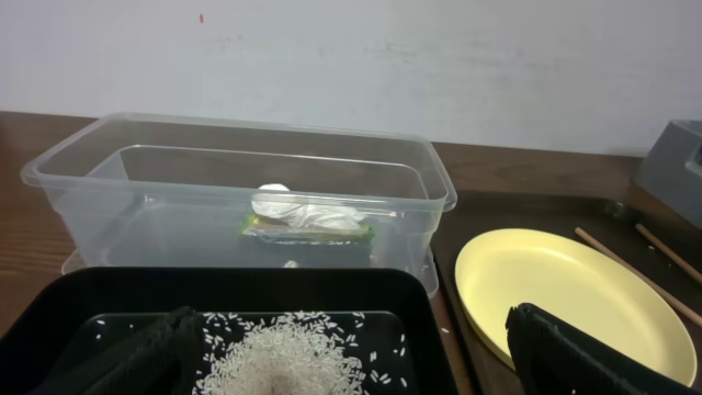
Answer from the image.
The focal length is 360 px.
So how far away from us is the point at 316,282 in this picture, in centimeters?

approx. 27.8cm

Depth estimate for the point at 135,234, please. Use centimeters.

approx. 27.8cm

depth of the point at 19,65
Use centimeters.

approx. 52.7cm

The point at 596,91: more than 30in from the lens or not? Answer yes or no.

no

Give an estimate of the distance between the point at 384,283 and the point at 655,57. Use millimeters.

approx. 601mm

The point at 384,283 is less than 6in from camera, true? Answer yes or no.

no

